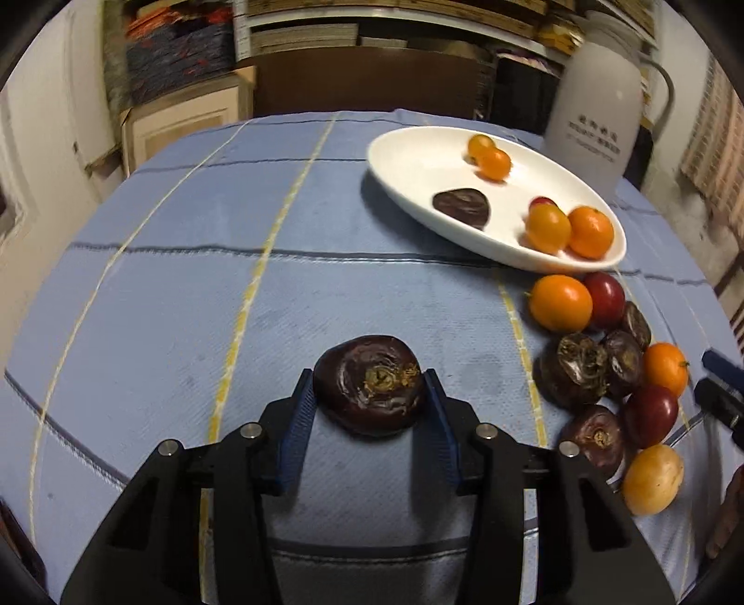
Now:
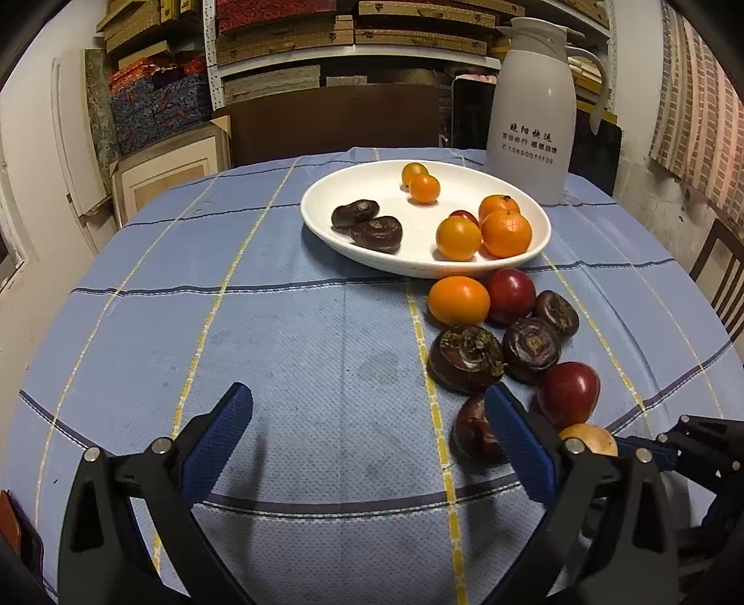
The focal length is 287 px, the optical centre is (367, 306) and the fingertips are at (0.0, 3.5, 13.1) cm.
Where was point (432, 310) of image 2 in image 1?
[534, 310]
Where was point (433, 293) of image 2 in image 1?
[538, 291]
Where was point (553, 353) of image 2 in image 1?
[638, 370]
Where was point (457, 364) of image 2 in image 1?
[573, 377]
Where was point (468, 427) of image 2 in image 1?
[582, 449]
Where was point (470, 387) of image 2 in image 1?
[574, 402]
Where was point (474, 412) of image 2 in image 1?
[585, 431]
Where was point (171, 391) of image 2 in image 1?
[199, 392]
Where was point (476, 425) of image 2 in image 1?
[590, 446]
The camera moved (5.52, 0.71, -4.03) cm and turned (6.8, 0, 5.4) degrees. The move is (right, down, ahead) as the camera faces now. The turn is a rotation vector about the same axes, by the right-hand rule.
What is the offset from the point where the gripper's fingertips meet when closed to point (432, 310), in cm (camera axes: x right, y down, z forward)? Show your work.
In image 1: (534, 310)
Lens distortion: too large to triangulate
Estimated depth ≈ 18.2 cm
Right of the camera = (x - centre x) × depth / focal length = (432 - 367) × 18.2 / 287 = 4.1 cm
Down from the camera = (y - centre y) × depth / focal length = (310 - 306) × 18.2 / 287 = 0.3 cm
From the fingertips = (right, down, depth) - fingertips = (4.1, 0.3, 18.2) - (0.0, 3.5, 13.1) = (4.1, -3.2, 5.1) cm
Would closing now pinch that exact spot? no
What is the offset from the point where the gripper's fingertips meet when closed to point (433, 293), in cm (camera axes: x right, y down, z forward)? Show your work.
In image 1: (538, 291)
Lens distortion: too large to triangulate
Estimated depth ≈ 18.0 cm
Right of the camera = (x - centre x) × depth / focal length = (433 - 367) × 18.0 / 287 = 4.1 cm
Down from the camera = (y - centre y) × depth / focal length = (293 - 306) × 18.0 / 287 = -0.8 cm
From the fingertips = (right, down, depth) - fingertips = (4.1, -0.8, 18.0) - (0.0, 3.5, 13.1) = (4.1, -4.3, 4.9) cm
Would closing now pinch that exact spot? no
